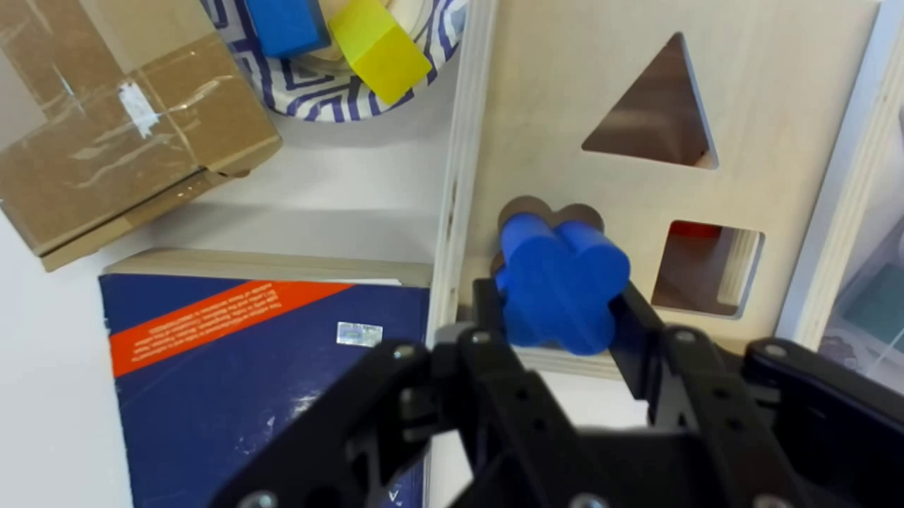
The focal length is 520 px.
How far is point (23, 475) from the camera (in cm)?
38.3
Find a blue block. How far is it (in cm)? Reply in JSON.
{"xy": [561, 286], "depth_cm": 15.2}
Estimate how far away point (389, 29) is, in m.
0.24
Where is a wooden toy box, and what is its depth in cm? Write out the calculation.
Position in the image: (650, 192)
Opposite edges: (452, 147), (870, 179)
Apparent size = √((870 - 452)² + (179 - 147)²) = 419 px
Actual size ≈ 14.0 cm
Depth = focal length × actual size / apparent size = 520 × 14.0 / 419 = 17.4 cm
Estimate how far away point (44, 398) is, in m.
0.36
